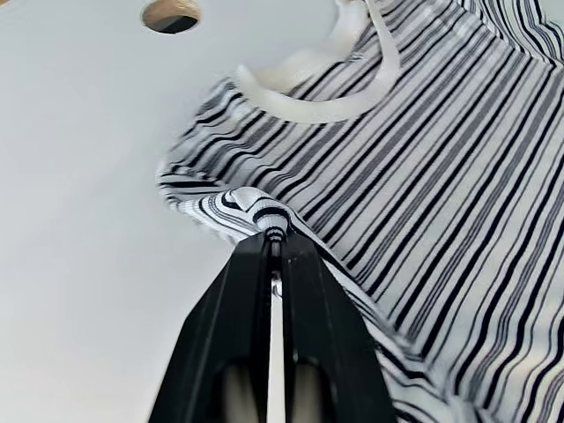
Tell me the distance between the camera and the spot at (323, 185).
Its depth is about 6.8 inches.
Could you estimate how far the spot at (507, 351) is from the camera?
Depth: 5.6 inches.
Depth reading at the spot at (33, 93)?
Estimated at 7.1 inches.
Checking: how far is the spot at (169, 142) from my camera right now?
Estimated at 6.8 inches.
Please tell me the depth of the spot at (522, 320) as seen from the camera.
It's about 5.9 inches away.
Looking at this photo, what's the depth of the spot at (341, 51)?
The spot at (341, 51) sits about 8.6 inches away.
